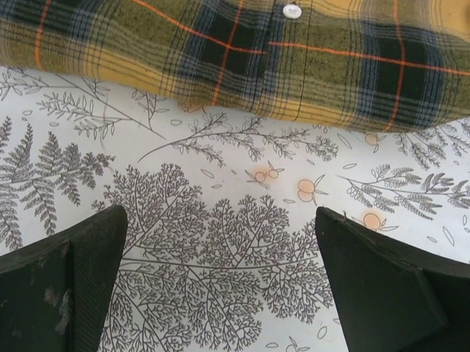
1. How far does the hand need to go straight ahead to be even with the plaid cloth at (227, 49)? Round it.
about 10 cm
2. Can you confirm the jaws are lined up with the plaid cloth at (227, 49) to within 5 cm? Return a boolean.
true
